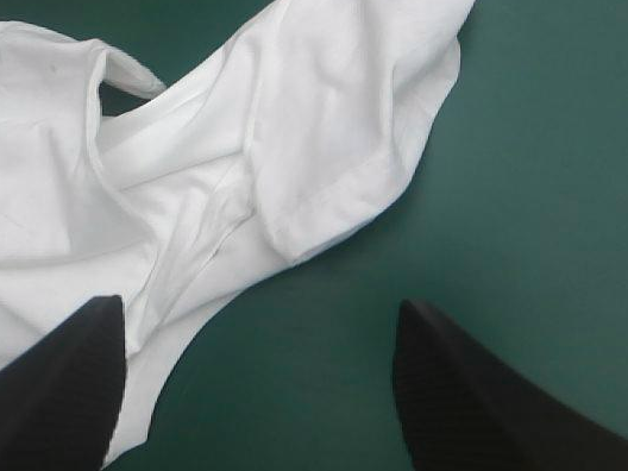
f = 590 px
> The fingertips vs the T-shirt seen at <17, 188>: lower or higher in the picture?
Lower
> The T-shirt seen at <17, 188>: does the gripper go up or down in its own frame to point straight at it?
Down
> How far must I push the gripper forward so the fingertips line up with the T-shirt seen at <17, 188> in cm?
21.4 cm
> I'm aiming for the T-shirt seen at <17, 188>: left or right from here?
Left
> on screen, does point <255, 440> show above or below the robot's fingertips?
Below
